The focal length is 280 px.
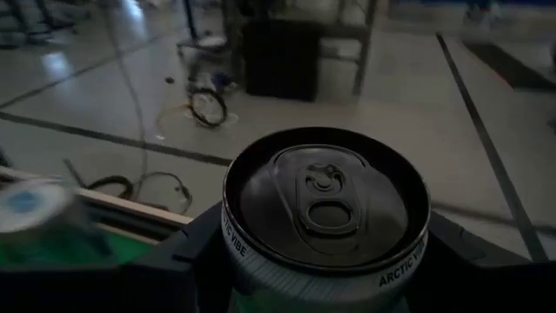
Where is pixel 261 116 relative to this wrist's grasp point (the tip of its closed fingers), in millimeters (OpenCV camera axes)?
(-153, -335, 2069)

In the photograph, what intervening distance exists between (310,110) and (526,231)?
1495 mm

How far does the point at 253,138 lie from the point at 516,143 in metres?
1.812

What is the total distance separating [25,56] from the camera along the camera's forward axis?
311.7 cm

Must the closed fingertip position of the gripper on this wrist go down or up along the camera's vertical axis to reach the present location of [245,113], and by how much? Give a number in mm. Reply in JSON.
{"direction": "up", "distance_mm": 360}

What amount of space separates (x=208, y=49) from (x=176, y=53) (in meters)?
0.551

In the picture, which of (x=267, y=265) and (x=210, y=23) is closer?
(x=267, y=265)

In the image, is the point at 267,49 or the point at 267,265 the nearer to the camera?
the point at 267,265

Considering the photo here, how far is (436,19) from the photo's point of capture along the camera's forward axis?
176.34 inches

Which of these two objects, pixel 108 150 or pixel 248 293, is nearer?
pixel 248 293

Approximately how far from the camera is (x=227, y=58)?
2924 mm

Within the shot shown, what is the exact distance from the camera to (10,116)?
2.152 metres

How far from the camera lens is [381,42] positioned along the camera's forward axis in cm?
359.8

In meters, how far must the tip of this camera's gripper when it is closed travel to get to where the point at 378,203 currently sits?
0.039

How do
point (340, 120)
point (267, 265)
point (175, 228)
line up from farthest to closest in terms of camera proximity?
1. point (340, 120)
2. point (175, 228)
3. point (267, 265)

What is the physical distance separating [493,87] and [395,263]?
3.290m

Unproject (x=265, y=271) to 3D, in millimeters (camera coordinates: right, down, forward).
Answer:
(-3, 25, 62)

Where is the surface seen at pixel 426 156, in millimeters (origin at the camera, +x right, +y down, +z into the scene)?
(946, -7, 1816)

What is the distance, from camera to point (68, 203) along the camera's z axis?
7.71 inches

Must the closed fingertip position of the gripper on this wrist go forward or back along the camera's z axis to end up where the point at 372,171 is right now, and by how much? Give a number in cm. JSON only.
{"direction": "back", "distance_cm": 2.7}

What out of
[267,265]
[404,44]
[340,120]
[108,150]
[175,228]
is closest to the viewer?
[267,265]

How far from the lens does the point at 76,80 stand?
266.1cm

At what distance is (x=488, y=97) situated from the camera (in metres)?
2.444

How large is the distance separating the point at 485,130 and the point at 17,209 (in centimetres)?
251.2

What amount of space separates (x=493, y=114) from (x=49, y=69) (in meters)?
4.148

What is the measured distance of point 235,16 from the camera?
243.5 cm

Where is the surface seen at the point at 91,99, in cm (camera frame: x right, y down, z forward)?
(-159.6, -48.7, 236.6)
